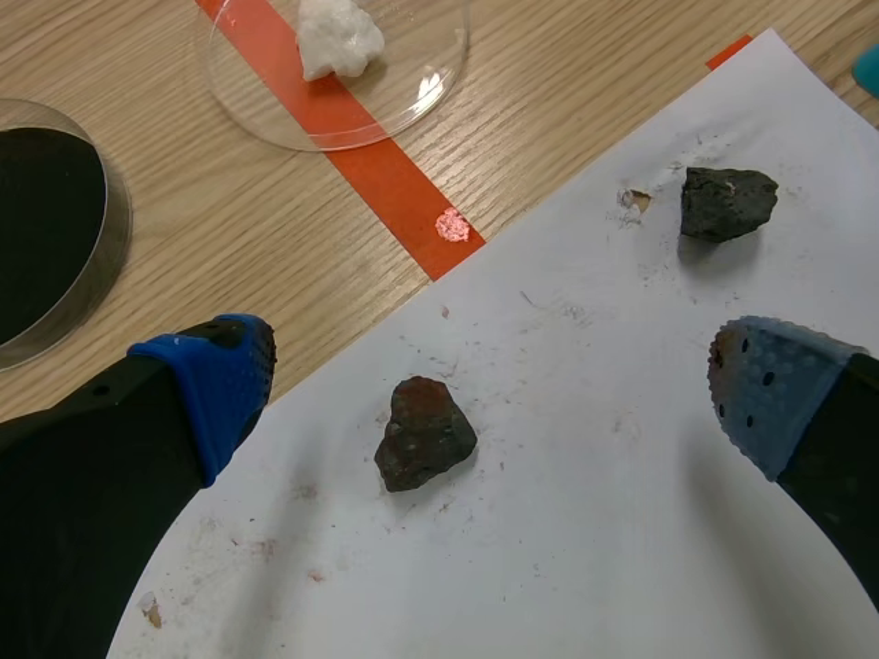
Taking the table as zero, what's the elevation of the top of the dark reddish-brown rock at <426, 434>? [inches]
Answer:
0.8 in.
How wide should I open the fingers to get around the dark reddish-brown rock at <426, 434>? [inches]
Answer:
0.9 in.
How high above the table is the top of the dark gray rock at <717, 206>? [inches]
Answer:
0.7 in.
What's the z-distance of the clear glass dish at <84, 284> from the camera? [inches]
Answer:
6.3 in.
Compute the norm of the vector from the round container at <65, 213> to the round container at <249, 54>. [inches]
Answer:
3.2 in.
